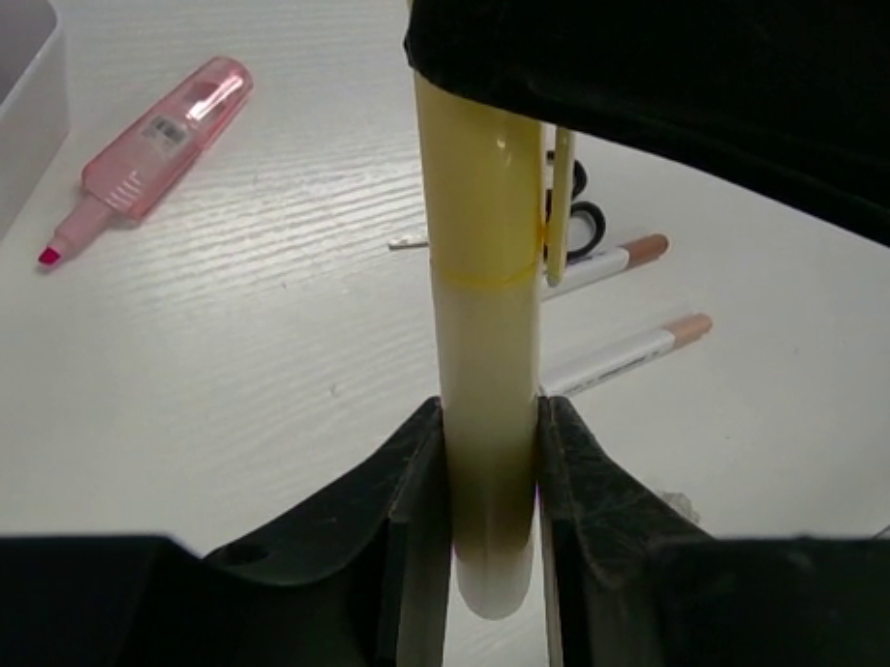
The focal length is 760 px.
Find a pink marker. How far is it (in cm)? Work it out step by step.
Location: (130, 174)
Edges: (43, 263), (240, 66)
Size in the image = sqrt((240 - 43)**2 + (263 - 66)**2) = 279 px
True size ~ 11.5 cm
Distance from the camera = focal length * true size / size in the image = 760 * 11.5 / 279 = 31.3 cm
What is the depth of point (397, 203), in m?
0.356
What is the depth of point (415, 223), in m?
0.357
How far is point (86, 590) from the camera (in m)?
0.033
